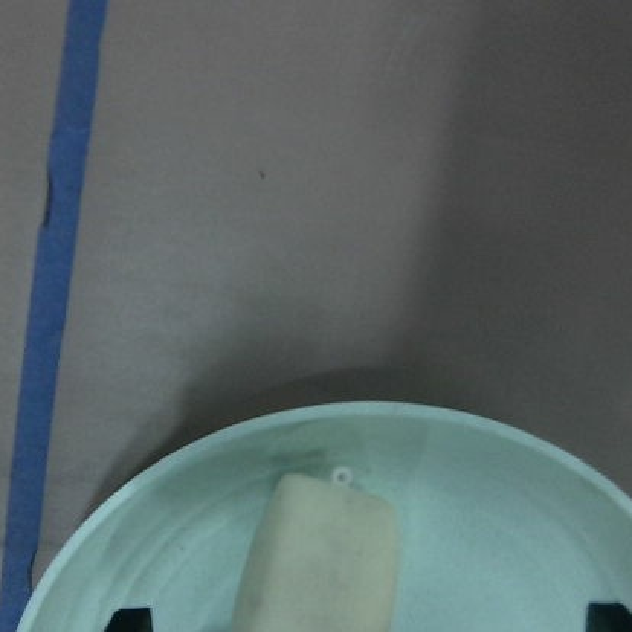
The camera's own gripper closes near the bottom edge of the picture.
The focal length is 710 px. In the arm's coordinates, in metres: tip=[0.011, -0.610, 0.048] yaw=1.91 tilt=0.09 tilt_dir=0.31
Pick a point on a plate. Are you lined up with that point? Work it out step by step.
Plate: at (516, 535)
Spot straight below the gripper: (359, 586)
Error right in the picture ≈ 0.048 m
Error up in the picture ≈ 0.000 m
Picture right, in the arm's axes = (cos(yaw), sin(yaw)) = (cos(1.91), sin(1.91)) = (-0.333, 0.943)
Picture up, in the arm's axes = (-sin(yaw), cos(yaw)) = (-0.943, -0.333)
Move = error right · picture right + error up · picture up = 0.048 · (-0.333, 0.943) + 0.000 · (-0.943, -0.333) = (-0.016, 0.045) m
Target = tip + move = (0.011, -0.610) + (-0.016, 0.045) = (-0.005, -0.565) m
Distance to move = √((-0.016)² + 0.045²) = 0.048 m
Lined up (within 0.02 m)? 0.048 ≥ 0.02, so no
